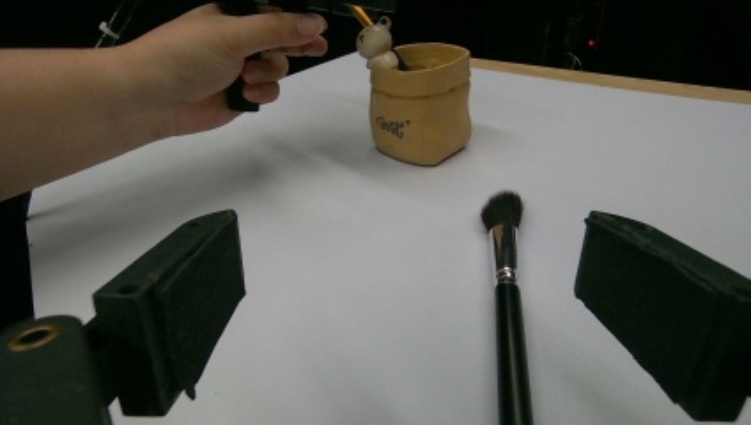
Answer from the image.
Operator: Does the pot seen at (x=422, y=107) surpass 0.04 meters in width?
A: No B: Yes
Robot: B
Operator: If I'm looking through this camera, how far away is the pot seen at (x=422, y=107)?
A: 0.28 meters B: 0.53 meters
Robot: A
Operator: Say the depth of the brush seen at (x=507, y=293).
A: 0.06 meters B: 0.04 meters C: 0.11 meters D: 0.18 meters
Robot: D
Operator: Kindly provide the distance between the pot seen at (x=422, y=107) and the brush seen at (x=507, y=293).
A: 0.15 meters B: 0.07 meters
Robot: A
